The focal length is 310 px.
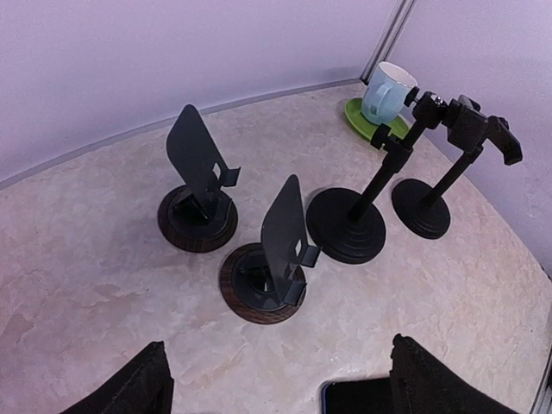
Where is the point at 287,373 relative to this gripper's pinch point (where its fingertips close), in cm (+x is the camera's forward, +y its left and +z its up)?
(17.5, -0.9, -11.2)

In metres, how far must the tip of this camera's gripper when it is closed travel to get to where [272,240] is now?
0.129

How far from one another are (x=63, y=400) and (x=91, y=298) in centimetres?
10.9

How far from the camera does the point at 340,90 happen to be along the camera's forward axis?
62.6 cm

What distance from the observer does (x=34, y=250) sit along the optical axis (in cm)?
26.4

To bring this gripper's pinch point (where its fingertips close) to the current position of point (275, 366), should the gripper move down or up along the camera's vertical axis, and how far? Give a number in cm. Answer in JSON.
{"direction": "down", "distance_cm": 10.4}

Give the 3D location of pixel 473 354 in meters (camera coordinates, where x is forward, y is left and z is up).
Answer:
(0.324, -0.269, -0.201)

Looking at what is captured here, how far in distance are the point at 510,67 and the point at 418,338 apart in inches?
22.10

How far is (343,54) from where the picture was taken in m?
0.618

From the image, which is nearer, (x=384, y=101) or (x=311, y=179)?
(x=311, y=179)

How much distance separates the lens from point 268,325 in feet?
0.968

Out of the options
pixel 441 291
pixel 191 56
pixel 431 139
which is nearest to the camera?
pixel 441 291

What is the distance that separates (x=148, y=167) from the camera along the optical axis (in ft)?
1.222

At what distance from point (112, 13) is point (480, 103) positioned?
699 mm

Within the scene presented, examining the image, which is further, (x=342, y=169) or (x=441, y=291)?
(x=342, y=169)

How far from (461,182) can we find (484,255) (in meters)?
0.176

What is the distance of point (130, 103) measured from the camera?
1.287 feet

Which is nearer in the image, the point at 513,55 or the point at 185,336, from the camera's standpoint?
the point at 185,336

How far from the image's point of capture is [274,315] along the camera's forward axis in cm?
29.5

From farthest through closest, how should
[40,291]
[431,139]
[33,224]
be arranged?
[431,139] > [33,224] > [40,291]

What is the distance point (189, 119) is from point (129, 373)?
0.737 ft

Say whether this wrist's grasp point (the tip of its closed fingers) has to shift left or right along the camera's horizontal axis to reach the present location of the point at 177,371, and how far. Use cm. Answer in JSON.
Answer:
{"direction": "left", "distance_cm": 9.4}

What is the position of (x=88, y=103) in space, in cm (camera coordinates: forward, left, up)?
(34.2, 25.5, 14.1)

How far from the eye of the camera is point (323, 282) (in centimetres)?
34.1

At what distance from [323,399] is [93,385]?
220 mm

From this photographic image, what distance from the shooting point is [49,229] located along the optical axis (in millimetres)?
284

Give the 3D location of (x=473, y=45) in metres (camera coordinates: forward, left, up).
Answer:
(0.497, -0.426, 0.350)
